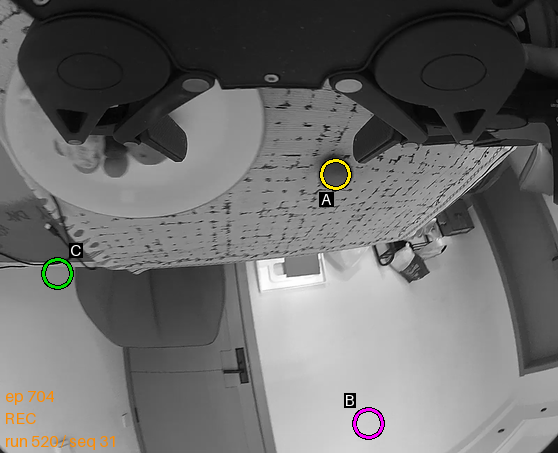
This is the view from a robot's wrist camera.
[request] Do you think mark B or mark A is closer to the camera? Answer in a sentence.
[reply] Mark A is nearer.
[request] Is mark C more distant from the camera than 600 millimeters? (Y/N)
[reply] Y
